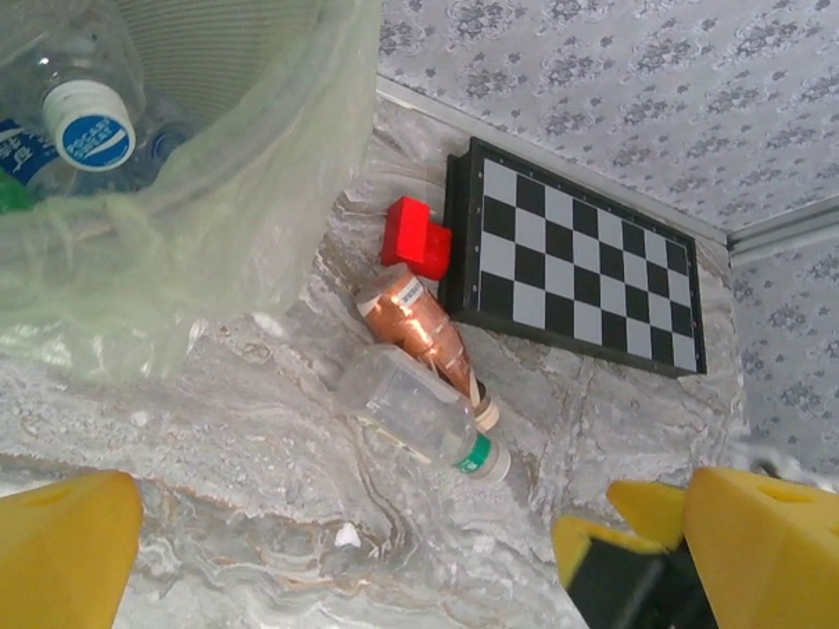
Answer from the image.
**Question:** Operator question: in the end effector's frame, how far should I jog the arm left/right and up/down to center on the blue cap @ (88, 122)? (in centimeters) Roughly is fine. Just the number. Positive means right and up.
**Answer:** [-13, 4]

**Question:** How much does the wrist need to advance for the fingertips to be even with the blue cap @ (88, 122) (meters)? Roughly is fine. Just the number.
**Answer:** 0.15

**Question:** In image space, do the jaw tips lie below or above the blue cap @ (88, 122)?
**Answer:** below

